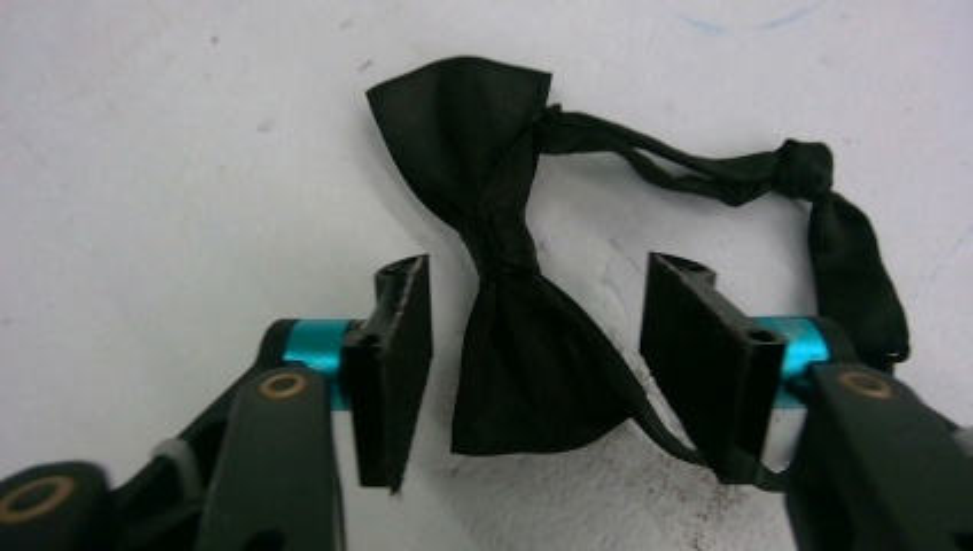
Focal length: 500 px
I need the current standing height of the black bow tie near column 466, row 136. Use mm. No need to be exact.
15 mm.

